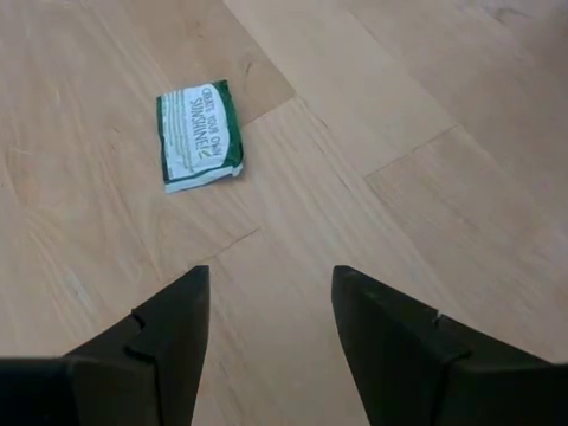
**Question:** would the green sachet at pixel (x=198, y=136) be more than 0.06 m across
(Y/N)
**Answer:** N

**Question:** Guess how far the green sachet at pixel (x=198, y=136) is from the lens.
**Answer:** 6.8 in

